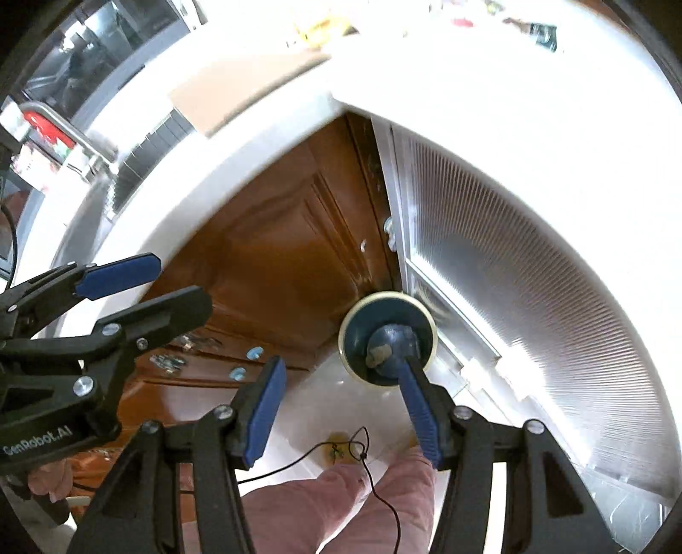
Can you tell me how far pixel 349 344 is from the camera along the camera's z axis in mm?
647

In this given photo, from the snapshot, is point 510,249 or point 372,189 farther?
point 372,189

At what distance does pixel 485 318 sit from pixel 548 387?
153mm

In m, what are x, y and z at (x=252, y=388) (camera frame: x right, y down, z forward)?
(-0.033, 0.035, 0.086)

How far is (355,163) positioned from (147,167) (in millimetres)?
430

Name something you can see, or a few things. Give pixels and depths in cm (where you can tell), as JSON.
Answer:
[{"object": "bin", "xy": [385, 294], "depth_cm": 62.2}, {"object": "brown cabinet door", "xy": [277, 264], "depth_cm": 34.0}, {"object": "pale wad", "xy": [379, 353], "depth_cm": 73.6}, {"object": "ribbed glass door", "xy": [511, 255]}]

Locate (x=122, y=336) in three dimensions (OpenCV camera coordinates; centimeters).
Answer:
(-7.0, 1.4, 6.1)

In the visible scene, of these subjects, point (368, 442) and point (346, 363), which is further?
point (368, 442)

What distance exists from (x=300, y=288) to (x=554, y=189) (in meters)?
0.380

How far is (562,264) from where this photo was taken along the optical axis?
142mm

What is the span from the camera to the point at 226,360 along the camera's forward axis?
0.417m

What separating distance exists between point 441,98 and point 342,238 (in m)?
0.275

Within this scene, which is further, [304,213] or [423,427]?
[304,213]

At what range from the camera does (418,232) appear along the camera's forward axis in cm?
33.9

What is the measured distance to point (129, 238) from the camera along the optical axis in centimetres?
17.6

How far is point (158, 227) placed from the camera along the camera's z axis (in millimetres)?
166

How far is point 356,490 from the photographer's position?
504mm

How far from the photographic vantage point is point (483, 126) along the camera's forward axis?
12.2 centimetres
